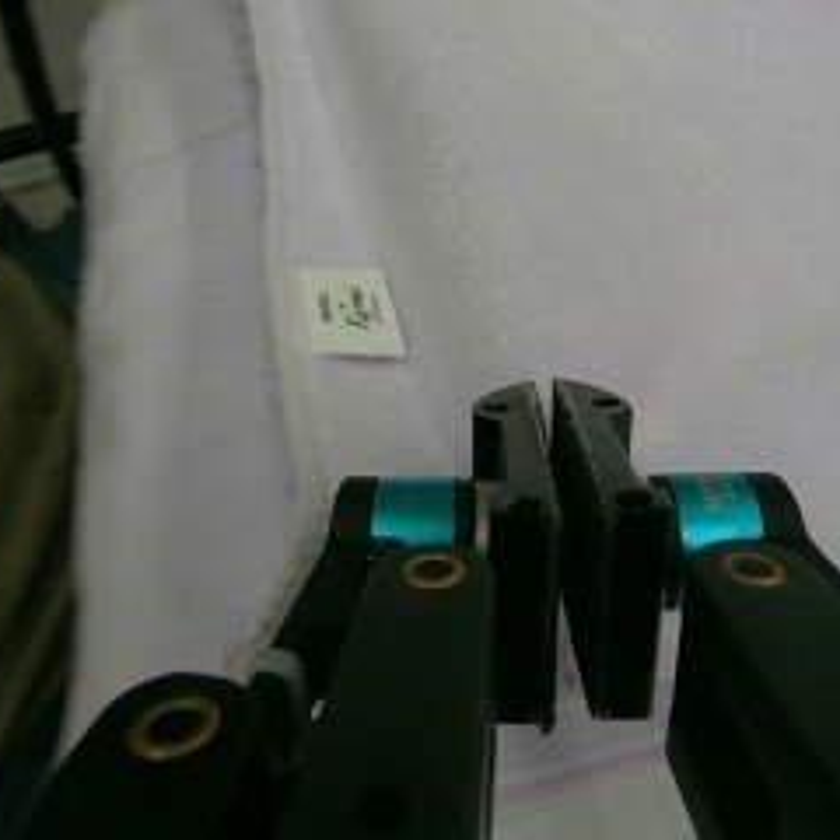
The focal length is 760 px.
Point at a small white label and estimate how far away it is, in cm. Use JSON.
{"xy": [351, 313], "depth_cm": 20.2}
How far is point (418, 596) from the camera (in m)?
0.066
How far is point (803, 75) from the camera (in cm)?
24.1
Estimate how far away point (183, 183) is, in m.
0.257
